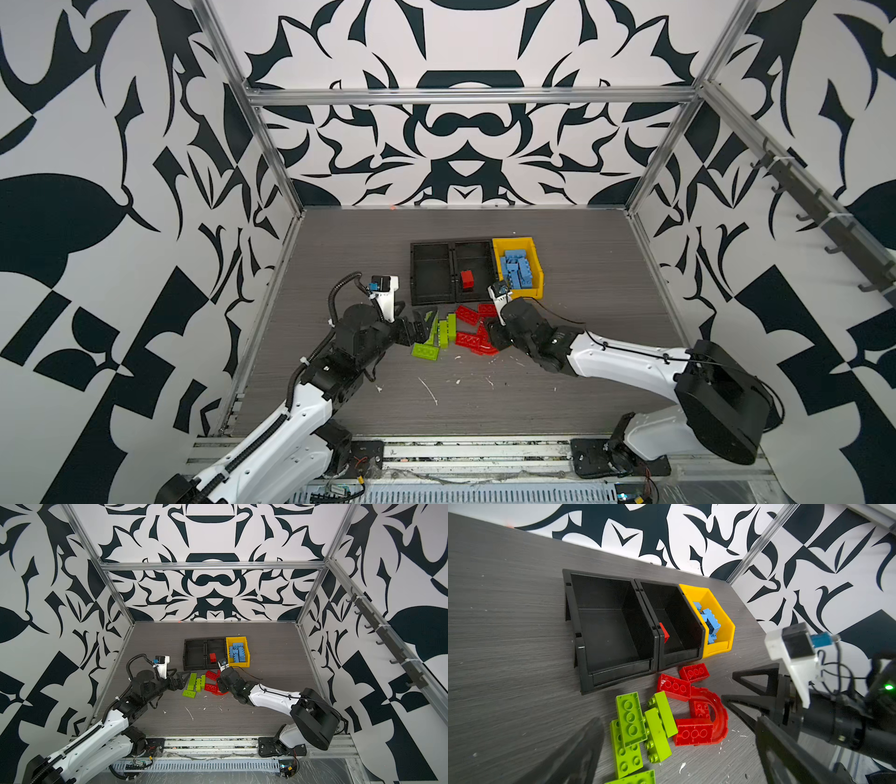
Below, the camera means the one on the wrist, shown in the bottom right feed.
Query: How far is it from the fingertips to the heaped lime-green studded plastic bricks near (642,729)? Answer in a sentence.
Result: The distance separating the heaped lime-green studded plastic bricks near (642,729) from the fingertips is 6.2 inches.
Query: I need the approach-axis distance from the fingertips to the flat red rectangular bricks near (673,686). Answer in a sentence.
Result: Depth-wise, along the approach, the flat red rectangular bricks near (673,686) lie in front of the fingers by 6.8 inches.
